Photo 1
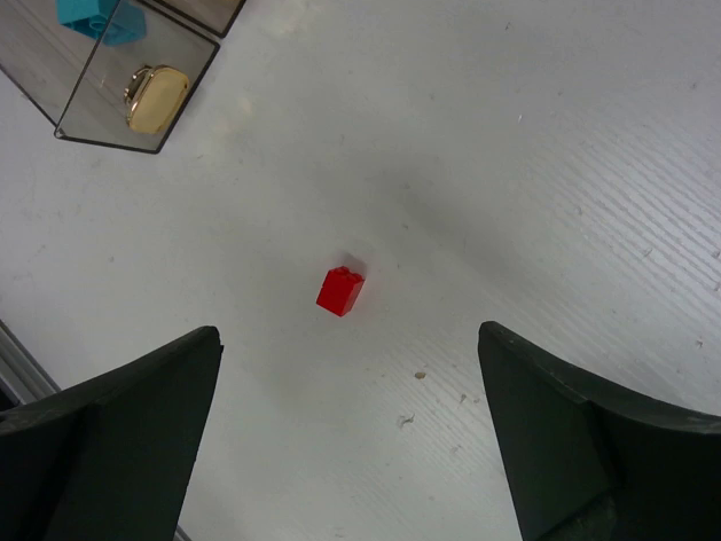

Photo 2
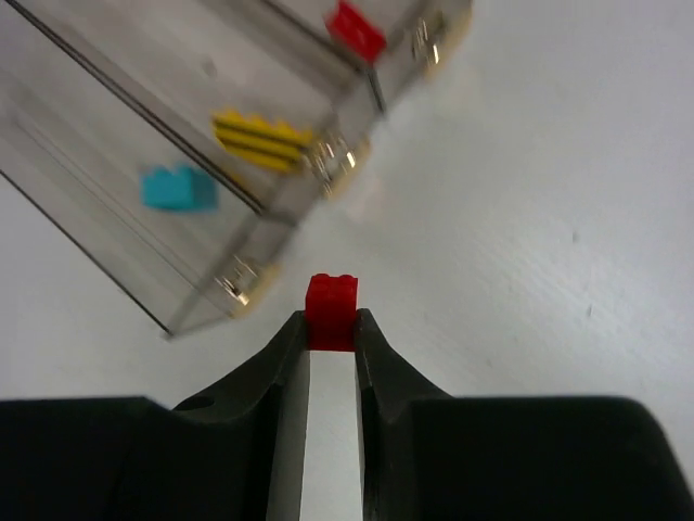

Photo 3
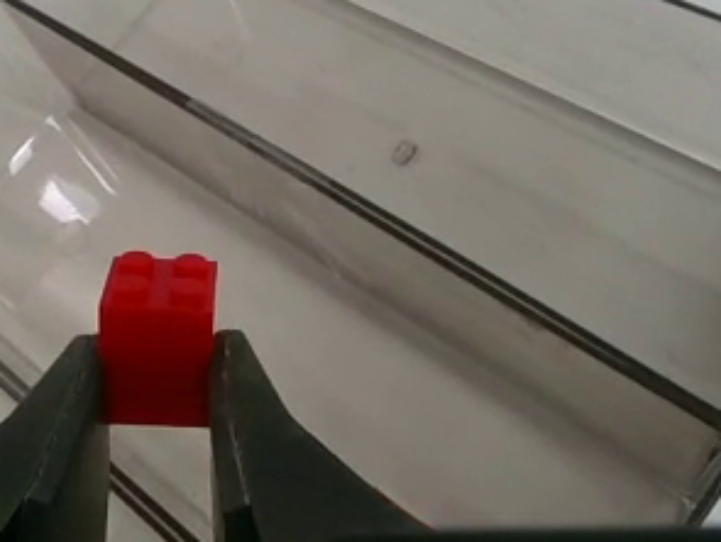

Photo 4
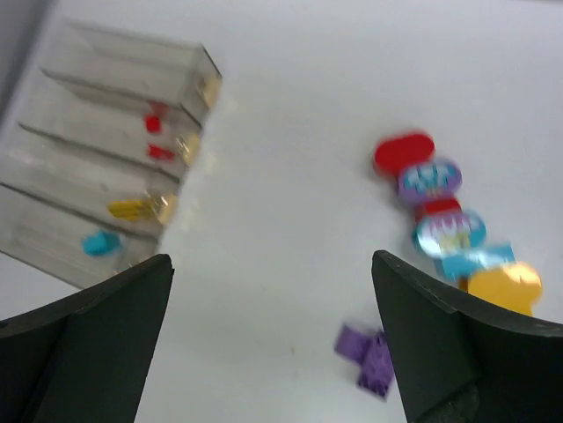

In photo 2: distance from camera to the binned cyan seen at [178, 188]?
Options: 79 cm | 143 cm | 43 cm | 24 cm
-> 24 cm
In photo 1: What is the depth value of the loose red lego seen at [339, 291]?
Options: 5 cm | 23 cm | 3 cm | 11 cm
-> 23 cm
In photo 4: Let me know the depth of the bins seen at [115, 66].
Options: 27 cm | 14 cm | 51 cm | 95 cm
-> 51 cm
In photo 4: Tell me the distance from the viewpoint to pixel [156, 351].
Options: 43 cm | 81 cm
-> 43 cm
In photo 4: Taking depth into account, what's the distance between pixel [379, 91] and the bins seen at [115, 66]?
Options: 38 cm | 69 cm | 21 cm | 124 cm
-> 38 cm
